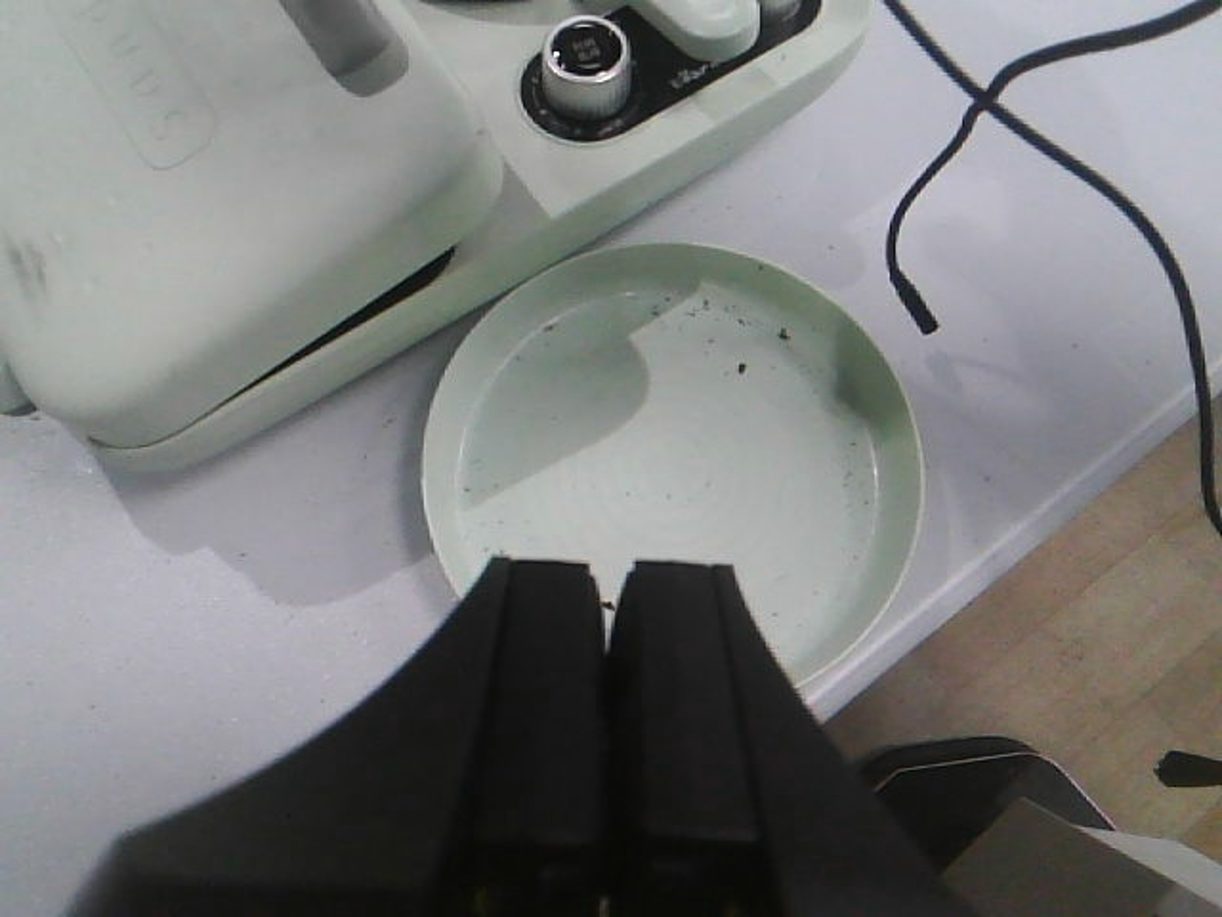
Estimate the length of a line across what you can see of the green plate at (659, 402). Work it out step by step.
Real size ≈ 18.3 cm
Edge pixels: (442, 381), (918, 508)
Size in the image = sqrt((918 - 442)^2 + (508 - 381)^2) = 493 px
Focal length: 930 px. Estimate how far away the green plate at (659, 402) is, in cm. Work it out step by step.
Distance from the camera = focal length * real size / size in the image = 930 * 18.3 / 493 = 34.5 cm
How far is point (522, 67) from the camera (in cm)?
36.4
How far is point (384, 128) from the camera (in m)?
0.285
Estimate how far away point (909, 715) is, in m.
1.054
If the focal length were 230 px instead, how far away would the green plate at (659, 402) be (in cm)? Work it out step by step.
Distance from the camera = focal length * real size / size in the image = 230 * 18.3 / 493 = 8.5 cm
